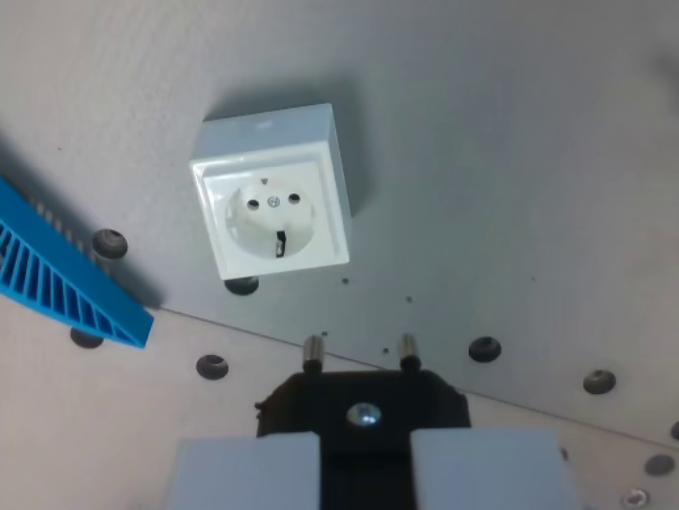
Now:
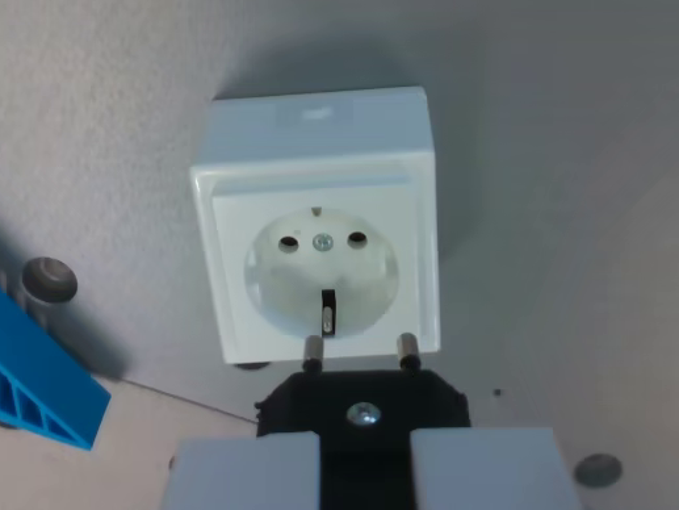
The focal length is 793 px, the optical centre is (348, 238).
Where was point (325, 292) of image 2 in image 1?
[278, 232]
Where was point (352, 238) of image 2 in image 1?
[291, 198]
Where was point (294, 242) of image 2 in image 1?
[257, 203]
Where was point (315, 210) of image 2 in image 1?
[263, 180]
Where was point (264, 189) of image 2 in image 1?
[233, 171]
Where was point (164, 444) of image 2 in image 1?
[192, 353]
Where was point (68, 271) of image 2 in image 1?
[121, 237]
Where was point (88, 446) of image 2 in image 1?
[142, 346]
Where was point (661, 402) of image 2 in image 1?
[516, 297]
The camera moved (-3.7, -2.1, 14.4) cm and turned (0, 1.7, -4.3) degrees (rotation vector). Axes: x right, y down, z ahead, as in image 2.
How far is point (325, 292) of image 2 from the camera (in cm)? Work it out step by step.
Match in image 1: (278, 232)
Lens distortion: small
Without the rotation = (278, 232) rotated by (0, -1.7, 4.3) degrees = (255, 226)
Shift in x = 255 - 325 = -70 px
Pixels from centre = 255 - 348 = -93 px
Depth = (focal length × move right - pixels from centre × move ahead) / shift = (793 × (-3.7) - (-93) × 14.4) / (-70) = (-2934.1 - (-1339.2)) / (-70) = -1594.9 / (-70) = 22.8 cm
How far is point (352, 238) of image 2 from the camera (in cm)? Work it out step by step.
Match in image 1: (291, 198)
Lens distortion: small
Without the rotation = (291, 198) rotated by (0, -1.7, 4.3) degrees = (270, 193)
Shift in x = 270 - 352 = -82 px
Pixels from centre = 270 - 348 = -78 px
Depth = (focal length × move right - pixels from centre × move ahead) / shift = (793 × (-3.7) - (-78) × 14.4) / (-82) = (-2934.1 - (-1123.2)) / (-82) = -1810.9 / (-82) = 22.1 cm
